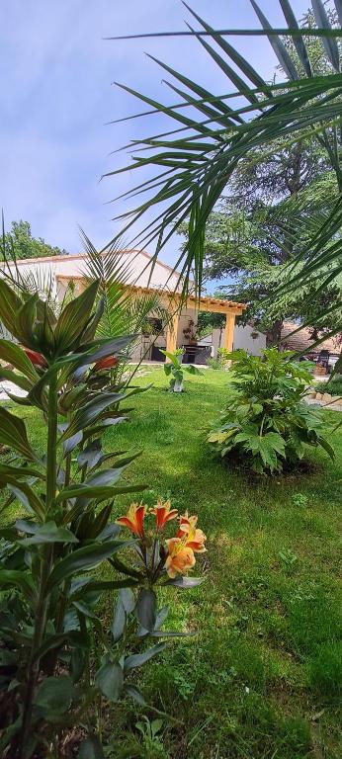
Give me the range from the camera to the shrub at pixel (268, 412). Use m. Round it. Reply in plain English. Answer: From where the picture was taken, the shrub at pixel (268, 412) is about 3.9 meters away.
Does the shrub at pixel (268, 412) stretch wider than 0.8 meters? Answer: Yes
